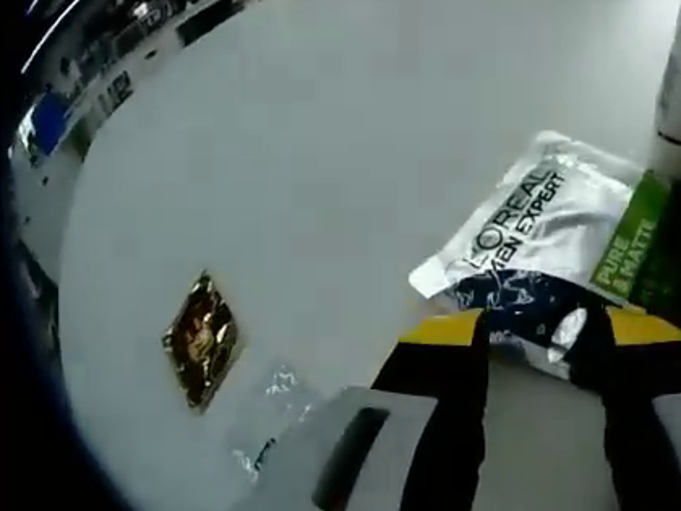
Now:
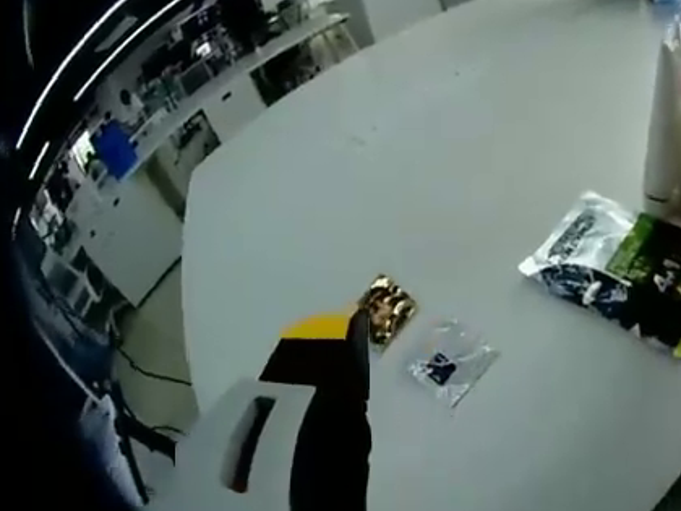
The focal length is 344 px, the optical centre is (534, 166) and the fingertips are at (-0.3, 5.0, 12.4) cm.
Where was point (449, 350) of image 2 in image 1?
[278, 434]
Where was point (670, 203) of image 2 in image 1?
out of view
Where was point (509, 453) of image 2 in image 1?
out of view
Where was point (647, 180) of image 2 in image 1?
[664, 112]
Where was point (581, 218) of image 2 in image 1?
[535, 176]
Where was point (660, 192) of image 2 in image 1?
out of view
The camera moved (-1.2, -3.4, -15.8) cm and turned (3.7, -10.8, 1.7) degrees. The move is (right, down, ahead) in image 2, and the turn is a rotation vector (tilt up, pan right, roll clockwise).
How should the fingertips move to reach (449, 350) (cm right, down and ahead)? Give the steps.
In image 1: (278, 434)
Lens distortion: too large to triangulate
Depth by eye: about 24.8 cm
Right of the camera: about -7.0 cm
Down from the camera: about 15.1 cm
Offset = (right, down, depth) - fingertips = (-7.0, 15.1, 24.8) - (-0.3, 5.0, 12.4) = (-6.7, 10.1, 12.4) cm
Between the fingers? no
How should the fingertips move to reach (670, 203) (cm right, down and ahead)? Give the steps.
In image 1: out of view, so can't triangulate
Depth by eye: about 29.5 cm
Right of the camera: about 12.4 cm
Down from the camera: about 3.4 cm
Offset = (right, down, depth) - fingertips = (12.4, 3.4, 29.5) - (-0.3, 5.0, 12.4) = (12.7, -1.6, 17.1) cm
Between the fingers? no
